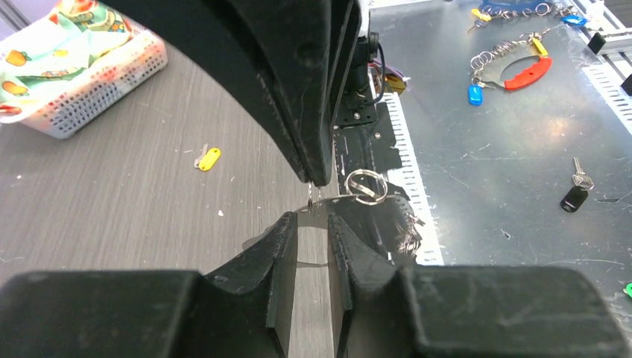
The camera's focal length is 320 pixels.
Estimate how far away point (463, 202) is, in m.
0.474
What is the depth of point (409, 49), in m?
0.664
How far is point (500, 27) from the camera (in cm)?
66.7
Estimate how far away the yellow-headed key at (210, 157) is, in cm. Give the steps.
Real span ≈ 4.7 cm
Edges: (202, 169), (217, 148)
Span in pixels = √((217 − 202)² + (169 − 148)²) = 26 px
Distance from the camera = focal length × real span ÷ span in pixels = 320 × 4.7 ÷ 26 = 57.8 cm
